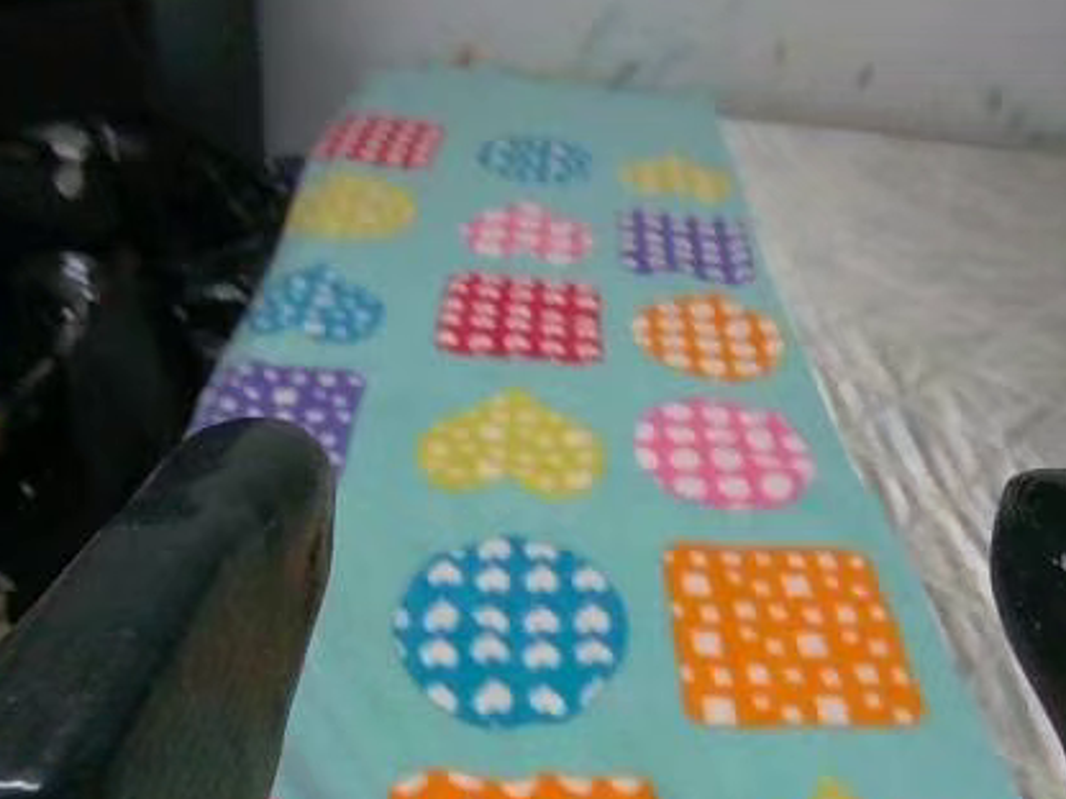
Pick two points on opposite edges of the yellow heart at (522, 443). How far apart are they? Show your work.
True size ≈ 12.1 cm
Endpoints: (424, 436), (601, 449)
Size in pixels = sqrt((601 - 424)^2 + (449 - 436)^2) = 177 px
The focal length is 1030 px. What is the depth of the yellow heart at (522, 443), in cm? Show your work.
Depth = focal length * true size / size in pixels = 1030 * 12.1 / 177 = 70.4 cm
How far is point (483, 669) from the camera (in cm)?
54.2
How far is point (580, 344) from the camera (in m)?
0.818
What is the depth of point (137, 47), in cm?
93.9
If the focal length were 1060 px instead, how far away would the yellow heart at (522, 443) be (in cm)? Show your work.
Depth = focal length * true size / size in pixels = 1060 * 12.1 / 177 = 72.5 cm
